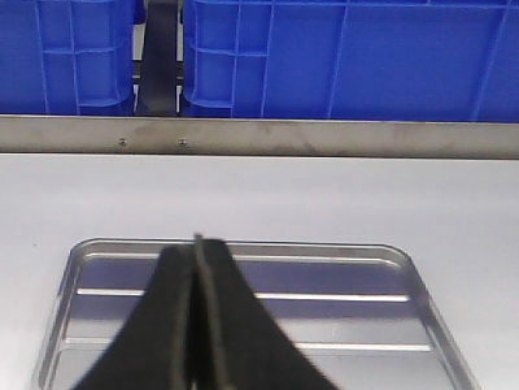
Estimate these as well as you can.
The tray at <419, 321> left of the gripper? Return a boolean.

False

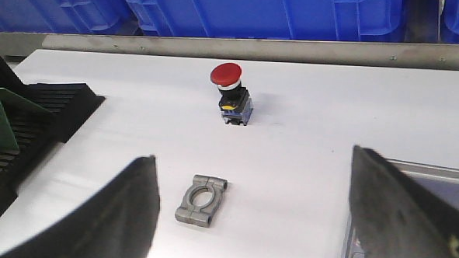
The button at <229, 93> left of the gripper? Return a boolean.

True

